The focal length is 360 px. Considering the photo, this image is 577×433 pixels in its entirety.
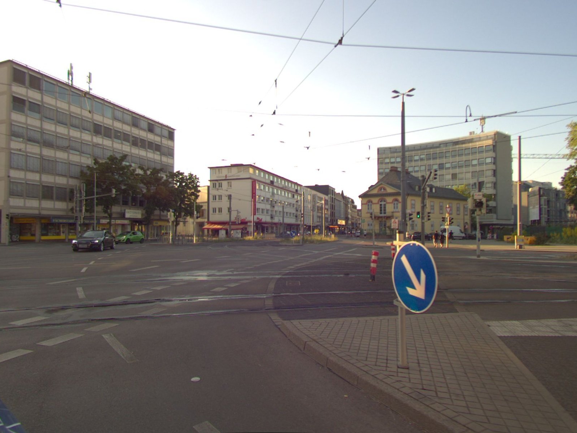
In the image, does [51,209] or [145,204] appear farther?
[145,204]

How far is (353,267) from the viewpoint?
1394cm

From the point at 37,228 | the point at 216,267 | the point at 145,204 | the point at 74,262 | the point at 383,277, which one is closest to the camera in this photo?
the point at 383,277

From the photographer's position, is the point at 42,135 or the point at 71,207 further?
the point at 71,207

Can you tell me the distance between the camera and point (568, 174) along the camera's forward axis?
222 feet

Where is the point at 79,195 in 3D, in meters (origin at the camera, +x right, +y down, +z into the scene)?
(-24.36, -2.45, 40.71)

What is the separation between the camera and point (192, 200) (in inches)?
2315

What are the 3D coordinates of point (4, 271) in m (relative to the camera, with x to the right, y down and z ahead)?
(-9.61, 1.83, 11.68)

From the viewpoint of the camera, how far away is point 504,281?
10.2m

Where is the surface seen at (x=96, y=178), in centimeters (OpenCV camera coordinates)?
(-2404, -463, 4395)

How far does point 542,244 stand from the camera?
43.7 meters

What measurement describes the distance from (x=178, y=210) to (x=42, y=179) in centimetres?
2061

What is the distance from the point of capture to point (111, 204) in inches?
1793

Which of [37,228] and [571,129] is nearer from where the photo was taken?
[37,228]

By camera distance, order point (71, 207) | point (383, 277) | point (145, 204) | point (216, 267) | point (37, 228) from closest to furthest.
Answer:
point (383, 277) < point (216, 267) < point (37, 228) < point (71, 207) < point (145, 204)

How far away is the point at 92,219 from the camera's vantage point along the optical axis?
45.7 meters

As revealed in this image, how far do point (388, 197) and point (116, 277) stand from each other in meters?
70.2

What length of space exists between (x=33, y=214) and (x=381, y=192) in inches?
2424

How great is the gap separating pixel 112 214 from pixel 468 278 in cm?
5091

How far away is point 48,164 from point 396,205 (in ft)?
200

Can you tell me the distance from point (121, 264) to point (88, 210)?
38953 millimetres

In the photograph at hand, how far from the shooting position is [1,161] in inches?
1491

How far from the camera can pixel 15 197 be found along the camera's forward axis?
1509 inches
